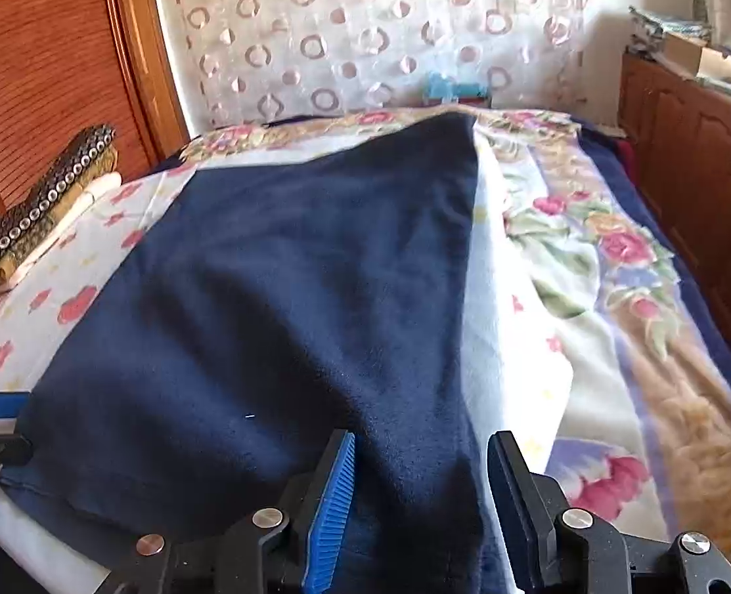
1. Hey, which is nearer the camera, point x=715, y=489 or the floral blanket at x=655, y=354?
Point x=715, y=489 is closer.
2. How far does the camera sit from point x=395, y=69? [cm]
That's 186.1 centimetres.
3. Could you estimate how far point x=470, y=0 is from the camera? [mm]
It's about 1543 millimetres away.
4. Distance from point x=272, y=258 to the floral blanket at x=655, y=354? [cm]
roughly 48.2 centimetres
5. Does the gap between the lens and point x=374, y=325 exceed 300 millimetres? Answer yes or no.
no
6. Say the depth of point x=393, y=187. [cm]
26.0 centimetres or so.
